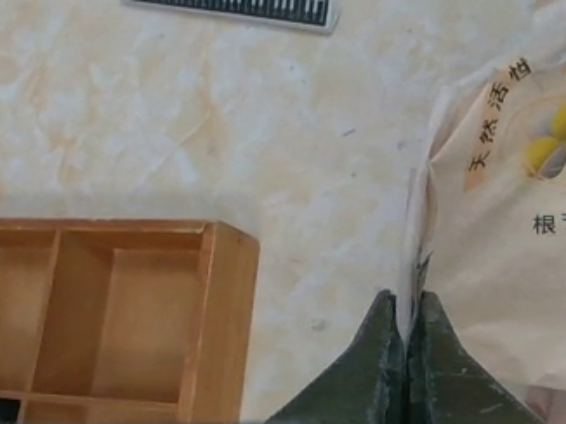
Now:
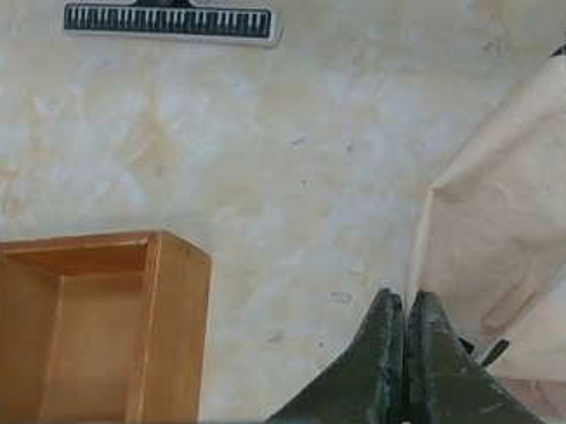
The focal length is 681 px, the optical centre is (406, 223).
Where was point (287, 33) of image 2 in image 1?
[343, 21]
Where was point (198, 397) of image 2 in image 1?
[243, 378]
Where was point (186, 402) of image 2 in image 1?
[233, 383]
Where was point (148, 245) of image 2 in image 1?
[203, 235]
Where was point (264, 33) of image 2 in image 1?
[321, 21]
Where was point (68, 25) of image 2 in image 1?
out of view
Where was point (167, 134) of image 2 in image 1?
[220, 114]
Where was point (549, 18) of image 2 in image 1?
out of view
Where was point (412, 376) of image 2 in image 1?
on the gripper
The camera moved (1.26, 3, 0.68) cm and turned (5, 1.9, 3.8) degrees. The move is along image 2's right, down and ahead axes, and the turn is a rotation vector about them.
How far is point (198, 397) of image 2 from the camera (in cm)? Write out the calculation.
Same point in image 1: (243, 378)
Lens distortion: small
Corrected for the turn = (243, 378) rotated by (-5, -1.9, -3.8) degrees = (228, 455)
Parallax in y = 455 − 397 = 58 px
Pixels from centre = 455 − 223 = 232 px
Depth = (focal length × move down − pixels from centre × move ahead) ÷ parallax = (681 × 3 − 232 × 0.68) ÷ 58 = (2043 − 157.76) ÷ 58 = 1885.24 ÷ 58 = 32.5 cm
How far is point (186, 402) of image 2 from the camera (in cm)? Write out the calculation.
Same point in image 1: (233, 383)
Lens distortion: small
Corrected for the turn = (233, 383) rotated by (-5, -1.9, -3.8) degrees = (217, 461)
Parallax in y = 461 − 402 = 59 px
Pixels from centre = 461 − 223 = 238 px
Depth = (focal length × move down − pixels from centre × move ahead) ÷ parallax = (681 × 3 − 238 × 0.68) ÷ 59 = (2043 − 161.84) ÷ 59 = 1881.16 ÷ 59 = 31.9 cm
